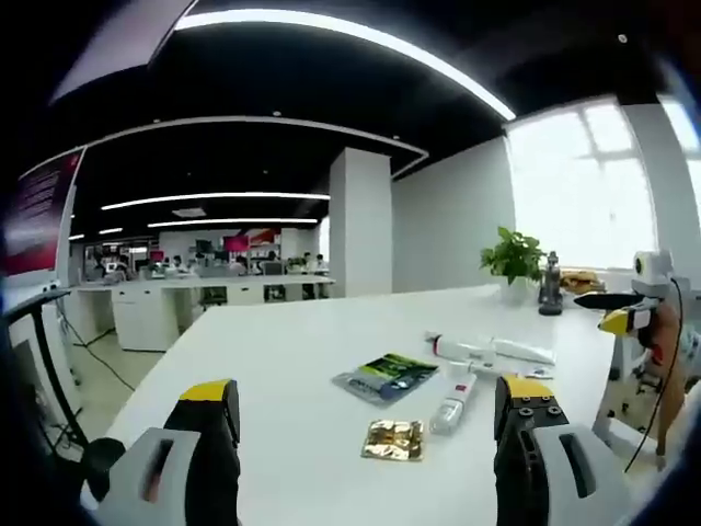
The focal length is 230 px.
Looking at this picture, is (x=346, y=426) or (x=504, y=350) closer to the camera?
(x=346, y=426)

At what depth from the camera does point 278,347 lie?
19.37 inches

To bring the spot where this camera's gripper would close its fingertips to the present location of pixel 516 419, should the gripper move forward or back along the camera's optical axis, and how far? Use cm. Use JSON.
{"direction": "back", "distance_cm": 6.6}

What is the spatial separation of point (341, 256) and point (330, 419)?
2.866 m

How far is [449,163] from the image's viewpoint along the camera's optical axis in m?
2.968

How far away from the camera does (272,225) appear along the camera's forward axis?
5.359 metres

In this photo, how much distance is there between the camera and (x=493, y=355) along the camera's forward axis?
1.198 feet

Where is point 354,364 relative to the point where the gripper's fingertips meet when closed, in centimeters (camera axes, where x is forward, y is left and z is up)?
(29.6, 1.3, -11.7)

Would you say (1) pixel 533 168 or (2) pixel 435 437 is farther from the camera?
(1) pixel 533 168

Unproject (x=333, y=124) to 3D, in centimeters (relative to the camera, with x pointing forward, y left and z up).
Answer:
(242.2, 35.8, 188.8)

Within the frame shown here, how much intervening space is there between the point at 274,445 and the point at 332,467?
0.071 metres

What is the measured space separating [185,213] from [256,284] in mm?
4191

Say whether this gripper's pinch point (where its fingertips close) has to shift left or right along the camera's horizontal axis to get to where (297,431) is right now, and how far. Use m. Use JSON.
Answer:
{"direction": "left", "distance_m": 0.074}

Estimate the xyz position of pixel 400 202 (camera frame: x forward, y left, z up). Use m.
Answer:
(4.188, -0.718, 1.399)

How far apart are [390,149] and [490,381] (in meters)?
3.505

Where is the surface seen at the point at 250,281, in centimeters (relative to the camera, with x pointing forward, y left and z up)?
(229.7, 120.8, -5.1)

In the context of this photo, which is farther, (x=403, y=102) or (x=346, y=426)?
(x=403, y=102)

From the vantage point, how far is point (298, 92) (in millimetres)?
1828

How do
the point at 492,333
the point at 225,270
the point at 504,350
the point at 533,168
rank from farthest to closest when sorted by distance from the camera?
1. the point at 225,270
2. the point at 533,168
3. the point at 492,333
4. the point at 504,350

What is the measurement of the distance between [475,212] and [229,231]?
5.415 m

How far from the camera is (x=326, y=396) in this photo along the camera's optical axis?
30.6 cm

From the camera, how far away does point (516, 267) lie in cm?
90.2

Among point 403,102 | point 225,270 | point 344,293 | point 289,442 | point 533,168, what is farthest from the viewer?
point 225,270

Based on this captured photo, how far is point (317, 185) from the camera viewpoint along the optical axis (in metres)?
4.494

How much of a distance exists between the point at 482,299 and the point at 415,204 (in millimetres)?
3063

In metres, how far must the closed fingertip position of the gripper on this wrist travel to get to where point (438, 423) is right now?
0.166

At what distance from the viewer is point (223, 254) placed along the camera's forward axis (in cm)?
444.1
